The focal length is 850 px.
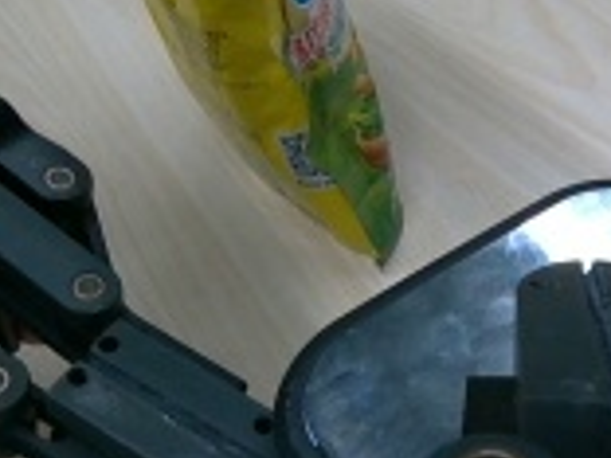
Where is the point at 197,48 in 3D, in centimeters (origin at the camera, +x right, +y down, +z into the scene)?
(-2.5, -4.5, 23.1)

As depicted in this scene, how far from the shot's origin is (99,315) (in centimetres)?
14.4

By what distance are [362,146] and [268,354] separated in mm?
64

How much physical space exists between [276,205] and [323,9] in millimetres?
86

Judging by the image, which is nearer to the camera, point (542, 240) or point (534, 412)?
point (534, 412)

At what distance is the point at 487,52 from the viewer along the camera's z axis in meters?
0.31

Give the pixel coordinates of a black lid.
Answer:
(436, 358)

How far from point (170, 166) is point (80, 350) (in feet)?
0.58

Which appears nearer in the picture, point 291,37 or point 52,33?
point 291,37

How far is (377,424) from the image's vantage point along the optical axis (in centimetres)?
11.6

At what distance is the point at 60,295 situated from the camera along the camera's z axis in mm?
145

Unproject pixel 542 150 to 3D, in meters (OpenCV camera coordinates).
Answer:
(0.076, -0.026, 0.268)

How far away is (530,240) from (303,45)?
0.344 ft

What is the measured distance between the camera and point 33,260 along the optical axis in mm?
148

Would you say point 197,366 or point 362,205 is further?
point 362,205

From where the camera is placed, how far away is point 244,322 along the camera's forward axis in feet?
0.85

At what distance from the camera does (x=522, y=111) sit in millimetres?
283

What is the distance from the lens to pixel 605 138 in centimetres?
26.2
